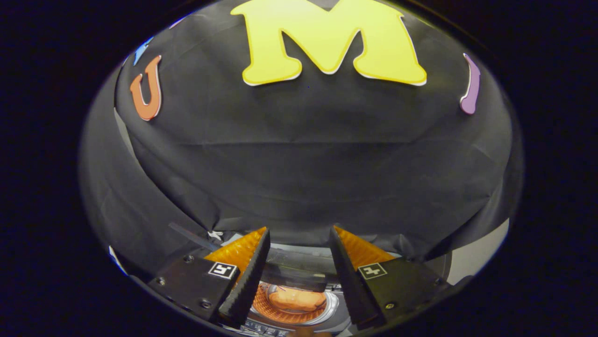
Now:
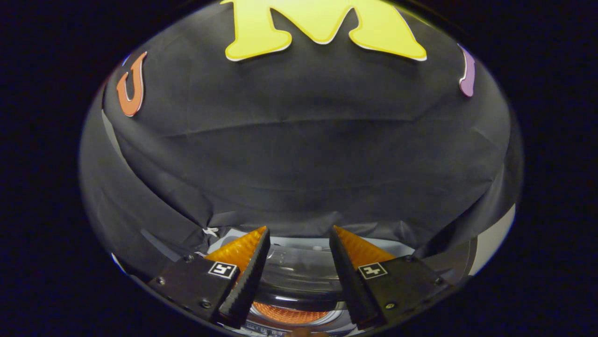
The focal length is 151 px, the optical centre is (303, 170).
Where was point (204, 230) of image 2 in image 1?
[209, 233]
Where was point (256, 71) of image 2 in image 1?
[270, 95]
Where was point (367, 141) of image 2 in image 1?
[368, 161]
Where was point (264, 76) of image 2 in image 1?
[277, 100]
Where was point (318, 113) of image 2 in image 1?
[324, 136]
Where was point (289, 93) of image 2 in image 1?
[299, 118]
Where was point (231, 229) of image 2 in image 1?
[236, 234]
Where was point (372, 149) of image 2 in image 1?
[371, 168]
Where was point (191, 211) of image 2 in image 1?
[198, 214]
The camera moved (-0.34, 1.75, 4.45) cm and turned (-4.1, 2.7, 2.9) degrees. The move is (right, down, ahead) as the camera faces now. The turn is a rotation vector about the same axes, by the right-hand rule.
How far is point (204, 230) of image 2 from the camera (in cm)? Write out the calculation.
Match in image 1: (209, 233)
Lens distortion: too large to triangulate
Depth: about 86.0 cm
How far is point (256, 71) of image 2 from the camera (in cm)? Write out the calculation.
Match in image 1: (270, 95)
Lens distortion: too large to triangulate
Depth: about 21.0 cm
